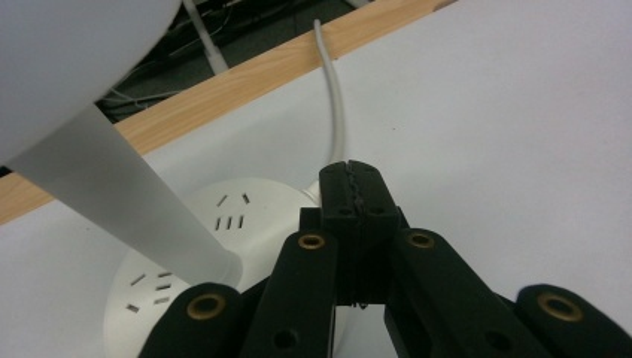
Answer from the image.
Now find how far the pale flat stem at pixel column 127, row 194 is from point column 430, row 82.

21.8 cm

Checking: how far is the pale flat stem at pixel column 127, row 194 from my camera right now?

9.2 cm

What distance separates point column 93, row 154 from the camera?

7.9 cm

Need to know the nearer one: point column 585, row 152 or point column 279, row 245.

point column 279, row 245

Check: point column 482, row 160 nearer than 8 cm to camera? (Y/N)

N

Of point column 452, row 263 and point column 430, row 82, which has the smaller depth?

point column 452, row 263

